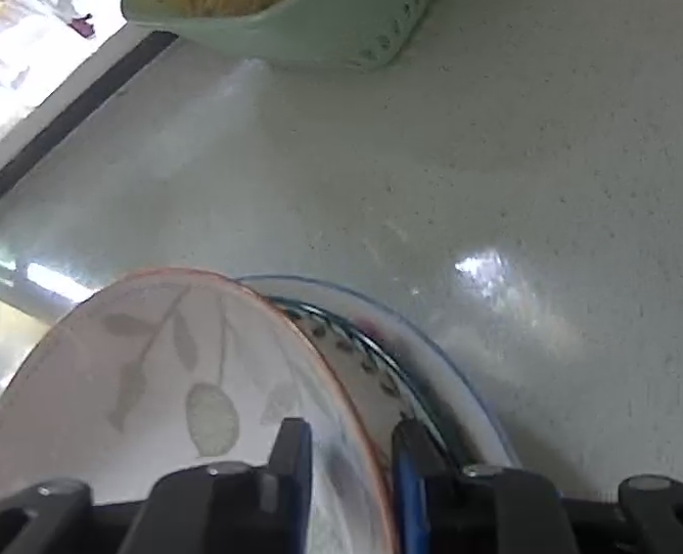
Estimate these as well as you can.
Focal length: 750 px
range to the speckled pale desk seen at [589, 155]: 0.219 m.
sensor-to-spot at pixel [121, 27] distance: 0.387 m.
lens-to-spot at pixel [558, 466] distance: 0.187 m.
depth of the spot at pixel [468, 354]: 0.216 m.
